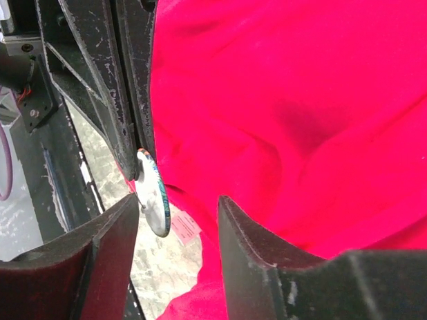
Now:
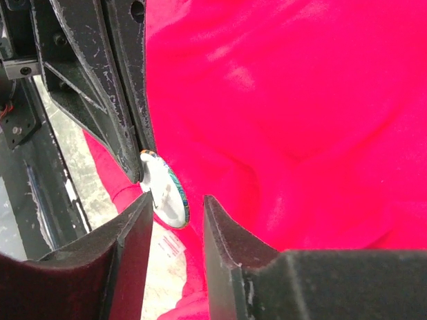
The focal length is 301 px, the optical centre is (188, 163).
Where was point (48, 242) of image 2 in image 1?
[63, 225]
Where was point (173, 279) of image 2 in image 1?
[187, 264]
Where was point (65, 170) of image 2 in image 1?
[80, 152]
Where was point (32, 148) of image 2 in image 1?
[49, 131]
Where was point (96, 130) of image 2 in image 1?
moved
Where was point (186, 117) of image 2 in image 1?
[204, 93]
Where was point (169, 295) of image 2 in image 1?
[183, 280]
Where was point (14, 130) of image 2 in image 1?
[32, 113]
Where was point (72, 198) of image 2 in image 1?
[87, 181]
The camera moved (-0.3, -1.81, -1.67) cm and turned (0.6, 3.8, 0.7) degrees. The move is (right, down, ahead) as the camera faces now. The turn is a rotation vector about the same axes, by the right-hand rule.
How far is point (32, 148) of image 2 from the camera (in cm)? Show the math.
Match in image 1: (49, 131)
Lens distortion: small
Without the rotation = (49, 131) rotated by (-0.6, -3.8, -0.7) degrees = (24, 135)
Parallax in y = 135 - 148 = -13 px
Pixels from centre = 135 - 163 = -28 px
Depth = (focal length * move down - pixels from centre * move ahead) / parallax = (301 * (-1.81) - (-28) * (-1.67)) / (-13) = (-544.81 - 46.76) / (-13) = -591.57 / (-13) = 45.5 cm
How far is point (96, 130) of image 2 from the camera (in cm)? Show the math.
Match in image 1: it moved, so can't triangulate
Depth: about 17.0 cm
